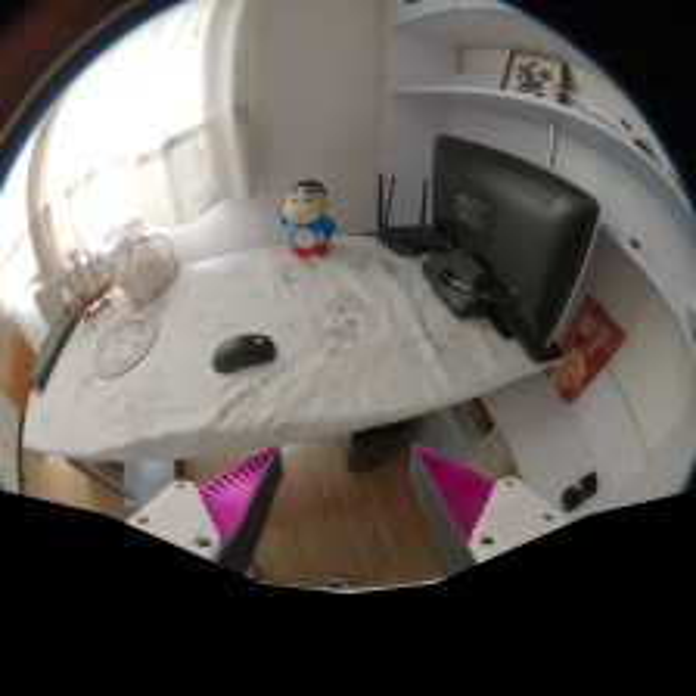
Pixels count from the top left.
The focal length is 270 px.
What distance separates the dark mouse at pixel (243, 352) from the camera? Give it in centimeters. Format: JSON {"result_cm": 47.2}
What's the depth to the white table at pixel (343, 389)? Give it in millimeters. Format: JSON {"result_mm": 461}
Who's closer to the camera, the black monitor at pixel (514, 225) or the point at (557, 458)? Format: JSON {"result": "black monitor at pixel (514, 225)"}
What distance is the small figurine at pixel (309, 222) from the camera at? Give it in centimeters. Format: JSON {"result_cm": 64.3}
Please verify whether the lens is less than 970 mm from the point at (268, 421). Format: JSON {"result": true}
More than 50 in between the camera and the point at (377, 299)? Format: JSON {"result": false}
